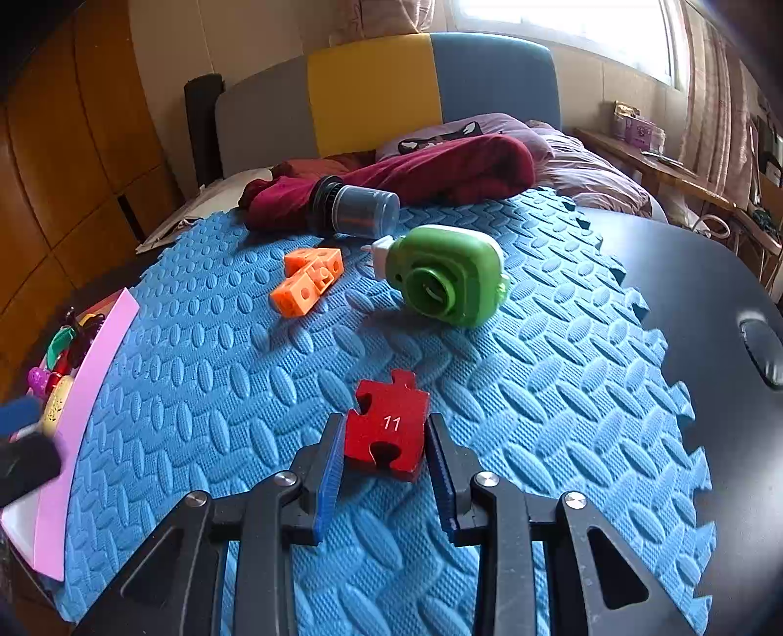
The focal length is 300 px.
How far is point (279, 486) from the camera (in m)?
0.075
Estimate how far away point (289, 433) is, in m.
0.140
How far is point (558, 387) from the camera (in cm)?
13.6
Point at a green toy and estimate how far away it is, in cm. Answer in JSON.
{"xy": [447, 272], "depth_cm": 14.1}
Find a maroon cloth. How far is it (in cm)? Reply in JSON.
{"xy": [469, 170], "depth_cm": 24.6}
